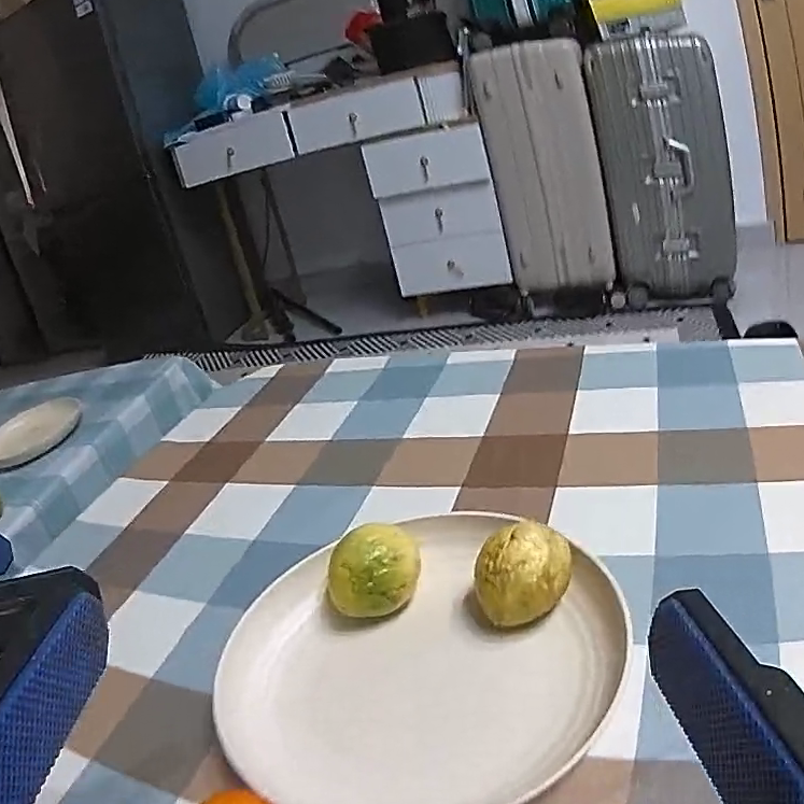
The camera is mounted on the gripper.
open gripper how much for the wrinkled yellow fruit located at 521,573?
4.7 cm, roughly.
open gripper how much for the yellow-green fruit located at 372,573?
4.9 cm, roughly.
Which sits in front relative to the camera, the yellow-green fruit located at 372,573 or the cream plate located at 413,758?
Should be the cream plate.
